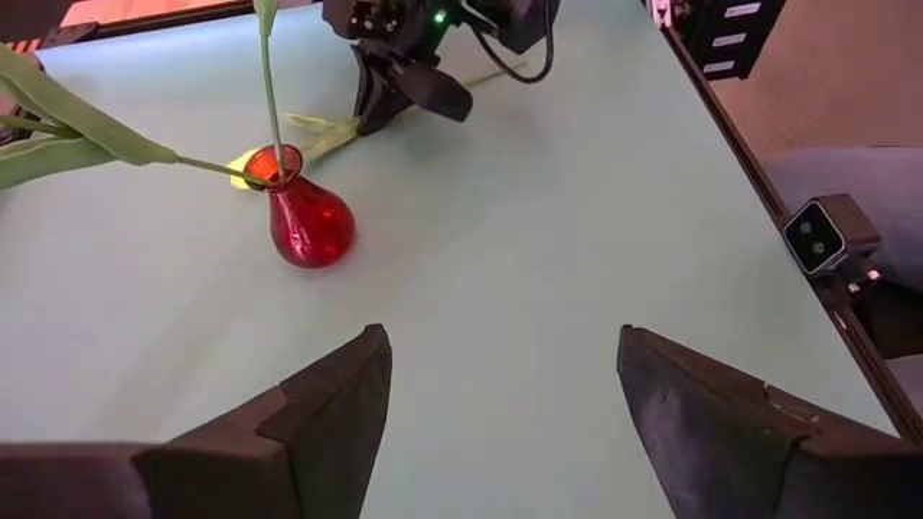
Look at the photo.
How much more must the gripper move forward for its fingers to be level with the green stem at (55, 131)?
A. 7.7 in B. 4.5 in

B

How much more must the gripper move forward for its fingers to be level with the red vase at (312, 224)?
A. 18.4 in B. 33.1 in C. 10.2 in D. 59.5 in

C

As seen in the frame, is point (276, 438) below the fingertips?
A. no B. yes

B

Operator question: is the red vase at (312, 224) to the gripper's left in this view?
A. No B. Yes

B

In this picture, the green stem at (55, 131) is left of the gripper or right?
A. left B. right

A

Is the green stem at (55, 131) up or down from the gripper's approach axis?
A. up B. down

A

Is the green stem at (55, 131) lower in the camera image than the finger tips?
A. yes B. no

B

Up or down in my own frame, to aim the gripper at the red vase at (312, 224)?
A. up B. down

B

